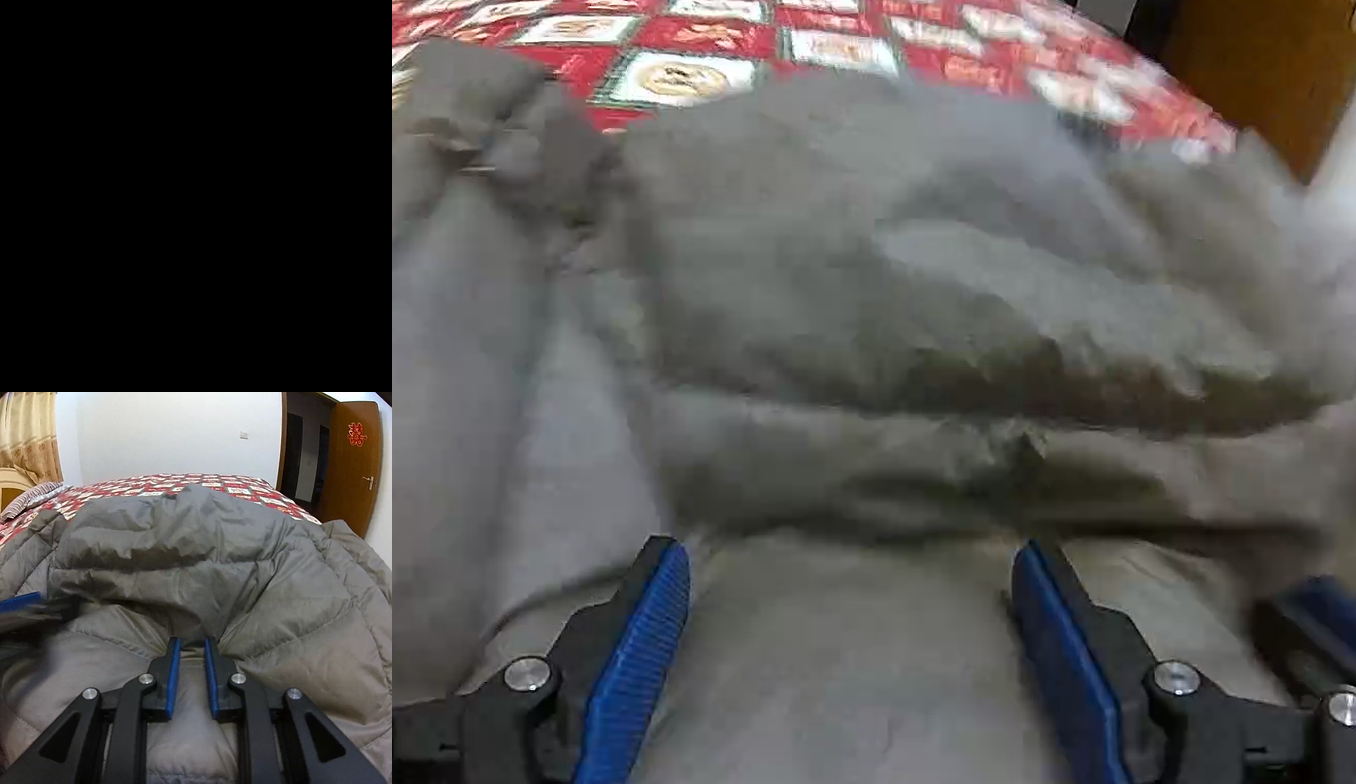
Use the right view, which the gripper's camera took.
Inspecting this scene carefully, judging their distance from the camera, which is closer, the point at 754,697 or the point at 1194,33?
the point at 754,697

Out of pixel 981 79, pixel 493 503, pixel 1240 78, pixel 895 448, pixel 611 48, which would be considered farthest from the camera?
pixel 1240 78

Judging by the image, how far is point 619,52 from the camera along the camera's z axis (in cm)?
34.8

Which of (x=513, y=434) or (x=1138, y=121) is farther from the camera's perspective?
(x=1138, y=121)

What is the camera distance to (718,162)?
0.14 meters

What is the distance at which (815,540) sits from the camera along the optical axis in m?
0.13

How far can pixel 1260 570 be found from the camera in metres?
0.14

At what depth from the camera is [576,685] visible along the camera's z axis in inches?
2.71

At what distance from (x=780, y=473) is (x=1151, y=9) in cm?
435.8

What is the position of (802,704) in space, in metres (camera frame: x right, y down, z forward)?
(-0.011, 0.049, 0.091)

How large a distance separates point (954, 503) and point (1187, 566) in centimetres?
6.1

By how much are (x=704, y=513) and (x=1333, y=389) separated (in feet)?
0.51

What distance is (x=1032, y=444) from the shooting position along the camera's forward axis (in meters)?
0.13

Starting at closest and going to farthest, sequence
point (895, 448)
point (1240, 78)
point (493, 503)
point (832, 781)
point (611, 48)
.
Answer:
point (832, 781), point (493, 503), point (895, 448), point (611, 48), point (1240, 78)

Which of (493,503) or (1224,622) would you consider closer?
(493,503)

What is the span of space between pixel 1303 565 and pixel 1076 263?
3.95 inches

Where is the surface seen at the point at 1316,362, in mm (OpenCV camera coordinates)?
(111, -7, 131)

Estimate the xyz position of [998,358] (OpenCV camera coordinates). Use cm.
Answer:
(2.5, -0.7, 12.6)

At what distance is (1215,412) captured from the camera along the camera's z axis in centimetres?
13.3

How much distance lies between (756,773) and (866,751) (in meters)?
0.02

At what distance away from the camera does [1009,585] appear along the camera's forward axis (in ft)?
0.40

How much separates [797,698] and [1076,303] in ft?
0.31

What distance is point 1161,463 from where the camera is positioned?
0.434ft
